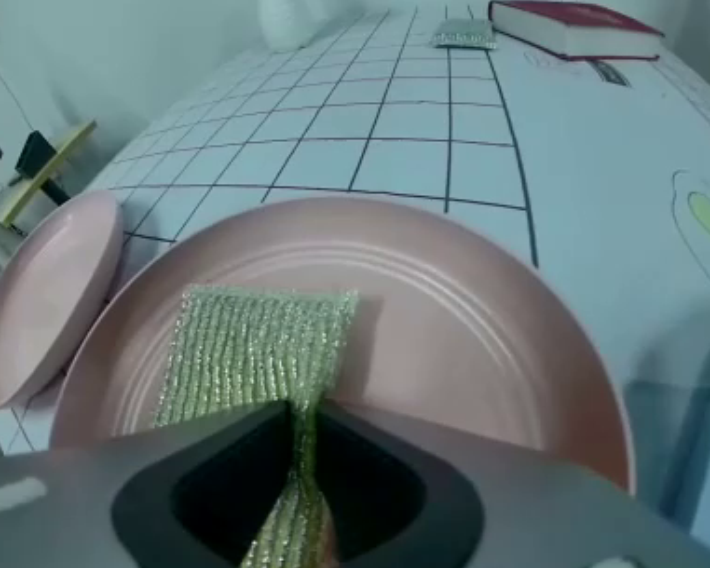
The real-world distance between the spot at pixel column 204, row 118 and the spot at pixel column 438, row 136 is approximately 12.9 inches.
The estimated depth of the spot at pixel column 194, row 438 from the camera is 2.7 inches.
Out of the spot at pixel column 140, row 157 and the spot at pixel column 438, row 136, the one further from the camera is the spot at pixel column 140, row 157.
